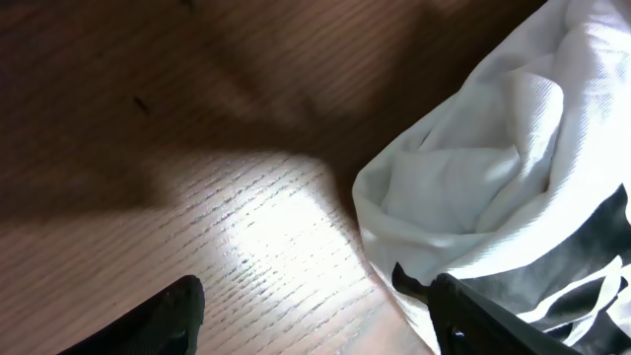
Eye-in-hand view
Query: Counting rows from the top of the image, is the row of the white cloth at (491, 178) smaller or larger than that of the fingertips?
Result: Smaller.
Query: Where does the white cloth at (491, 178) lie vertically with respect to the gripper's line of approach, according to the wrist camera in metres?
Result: Up by 0.025 m.
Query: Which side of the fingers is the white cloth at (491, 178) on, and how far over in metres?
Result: Right by 0.058 m.
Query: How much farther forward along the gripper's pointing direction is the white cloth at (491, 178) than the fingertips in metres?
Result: ~0.025 m.
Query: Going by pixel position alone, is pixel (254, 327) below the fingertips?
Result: Yes.
